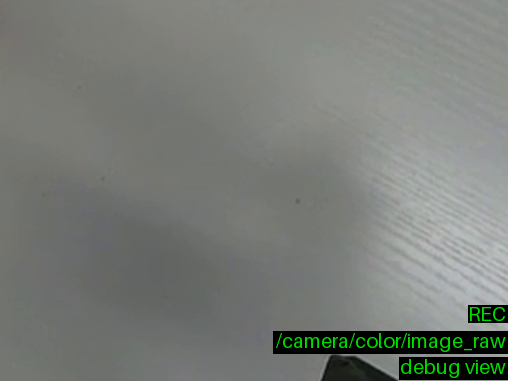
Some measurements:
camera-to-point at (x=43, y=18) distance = 0.330 m
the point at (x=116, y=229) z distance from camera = 0.329 m
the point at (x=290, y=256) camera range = 0.324 m
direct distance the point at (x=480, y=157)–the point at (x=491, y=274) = 0.046 m
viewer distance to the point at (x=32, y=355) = 0.333 m
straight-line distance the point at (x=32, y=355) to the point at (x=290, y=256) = 0.125 m
